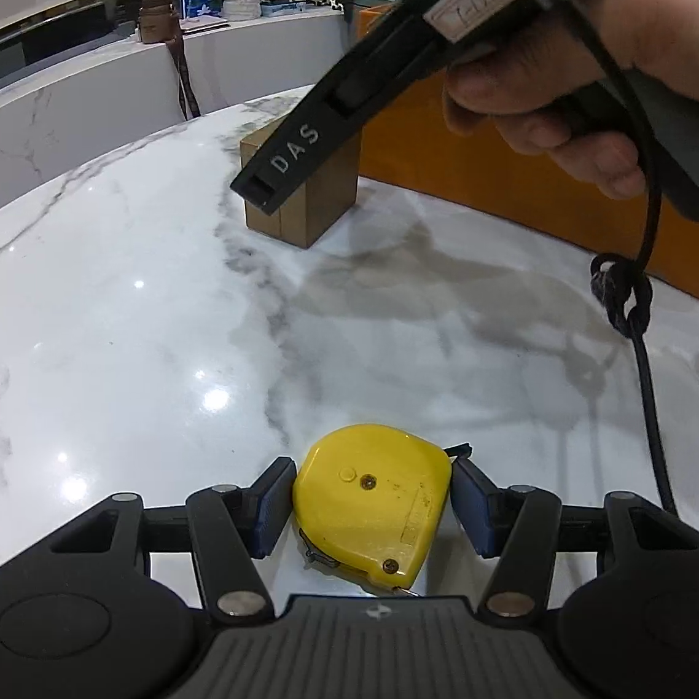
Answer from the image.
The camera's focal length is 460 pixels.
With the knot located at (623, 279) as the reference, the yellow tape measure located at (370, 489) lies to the left in the picture.
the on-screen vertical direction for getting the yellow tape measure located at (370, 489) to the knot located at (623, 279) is up
